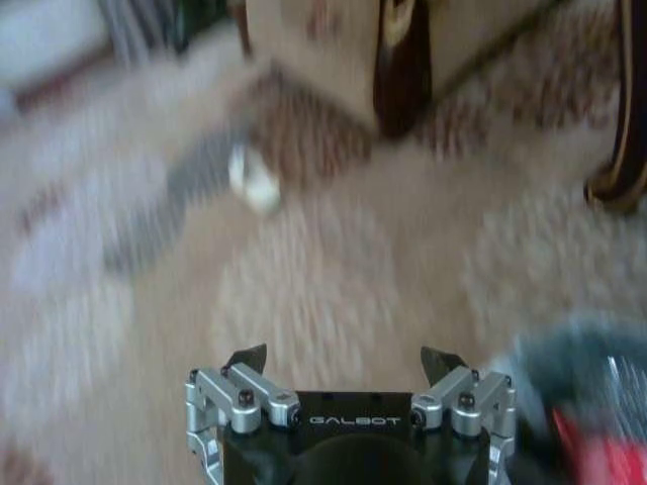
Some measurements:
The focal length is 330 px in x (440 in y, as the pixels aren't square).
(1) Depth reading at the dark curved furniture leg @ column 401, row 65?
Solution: 898 millimetres.
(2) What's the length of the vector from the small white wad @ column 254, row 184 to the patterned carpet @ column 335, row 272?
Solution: 427 millimetres.
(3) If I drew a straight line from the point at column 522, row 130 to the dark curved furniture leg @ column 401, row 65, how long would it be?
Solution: 367 millimetres.
